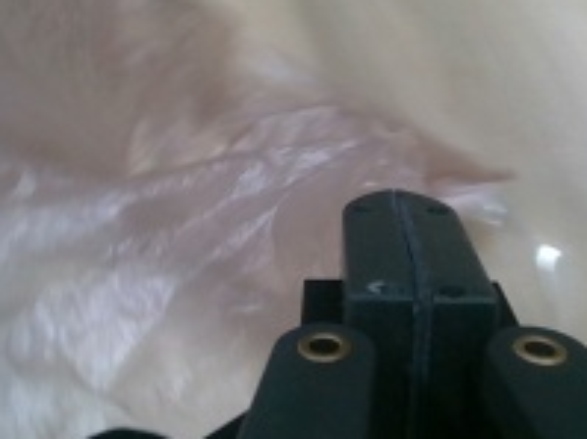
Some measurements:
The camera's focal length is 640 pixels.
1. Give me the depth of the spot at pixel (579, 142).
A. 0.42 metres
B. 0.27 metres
B. 0.27 metres
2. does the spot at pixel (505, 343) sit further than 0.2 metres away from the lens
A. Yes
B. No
B. No
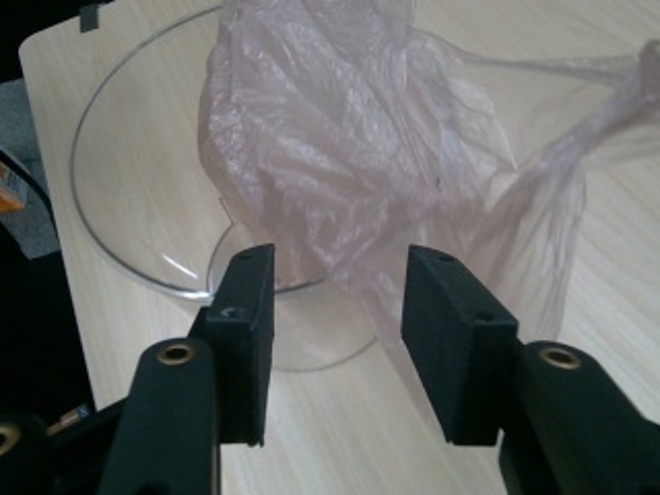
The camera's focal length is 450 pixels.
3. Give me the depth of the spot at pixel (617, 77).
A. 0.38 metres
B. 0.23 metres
A. 0.38 metres
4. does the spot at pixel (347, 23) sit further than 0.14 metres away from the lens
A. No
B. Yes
B. Yes
